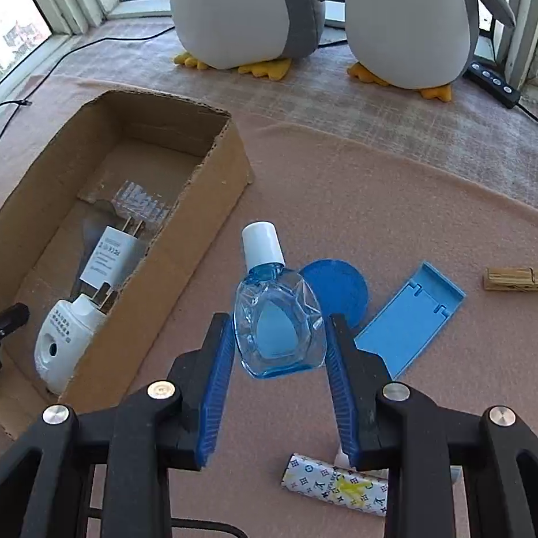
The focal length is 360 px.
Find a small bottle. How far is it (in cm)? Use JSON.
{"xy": [277, 311], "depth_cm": 11.4}
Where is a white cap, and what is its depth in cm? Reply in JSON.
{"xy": [262, 243], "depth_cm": 12.4}
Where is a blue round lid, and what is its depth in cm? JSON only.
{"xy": [341, 290], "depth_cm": 21.1}
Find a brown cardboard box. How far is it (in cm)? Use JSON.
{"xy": [175, 147], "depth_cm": 30.3}
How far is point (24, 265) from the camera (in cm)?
26.6
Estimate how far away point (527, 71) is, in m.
0.28
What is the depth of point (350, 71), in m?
0.33
